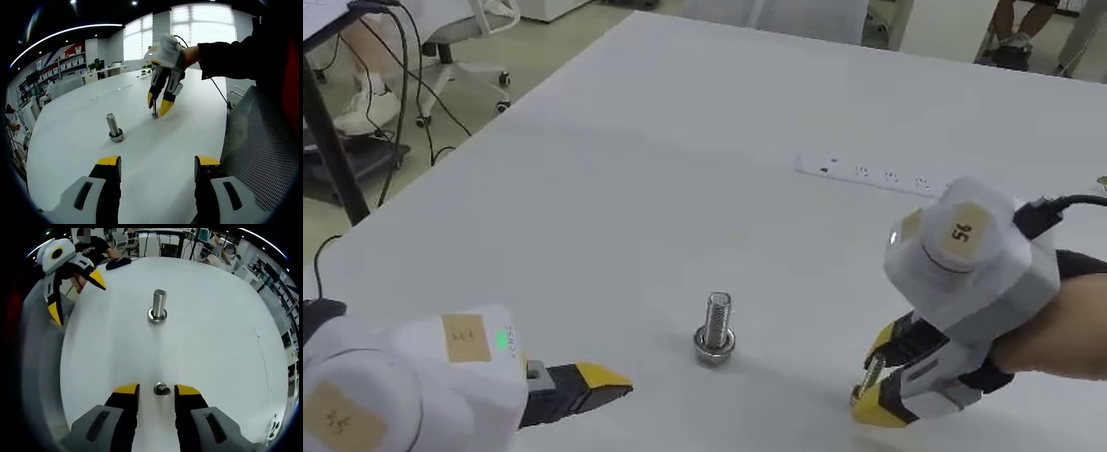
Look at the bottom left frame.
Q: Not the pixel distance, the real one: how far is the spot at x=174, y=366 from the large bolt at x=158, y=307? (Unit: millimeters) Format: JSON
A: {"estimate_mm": 101}
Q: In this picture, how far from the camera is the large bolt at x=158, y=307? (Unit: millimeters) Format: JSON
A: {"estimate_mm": 157}
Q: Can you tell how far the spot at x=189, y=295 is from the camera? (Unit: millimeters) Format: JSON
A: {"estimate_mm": 233}
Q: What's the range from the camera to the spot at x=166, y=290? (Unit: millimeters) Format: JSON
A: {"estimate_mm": 236}
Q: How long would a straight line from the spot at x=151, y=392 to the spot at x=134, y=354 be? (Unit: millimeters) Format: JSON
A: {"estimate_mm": 69}
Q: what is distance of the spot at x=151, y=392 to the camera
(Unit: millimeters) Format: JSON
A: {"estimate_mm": 142}
